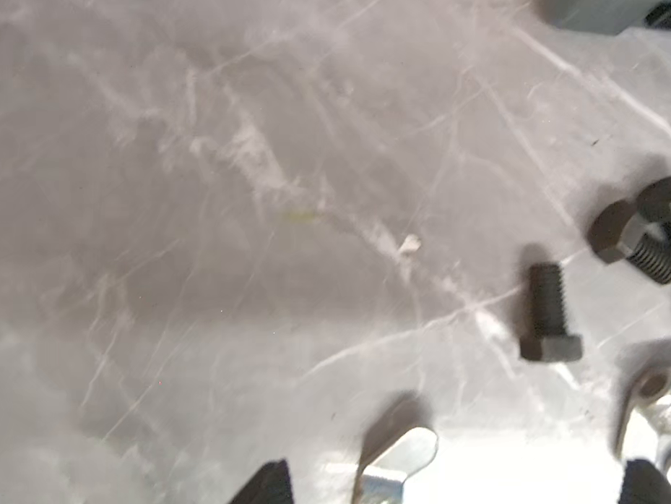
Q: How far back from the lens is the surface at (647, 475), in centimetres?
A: 7.8 cm
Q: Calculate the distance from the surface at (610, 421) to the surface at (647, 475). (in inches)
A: 4.7 in
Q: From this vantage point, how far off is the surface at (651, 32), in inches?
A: 6.7 in
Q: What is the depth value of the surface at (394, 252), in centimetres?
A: 18.8 cm
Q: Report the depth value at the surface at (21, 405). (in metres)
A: 0.206 m
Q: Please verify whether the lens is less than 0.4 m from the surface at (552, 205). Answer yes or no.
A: yes
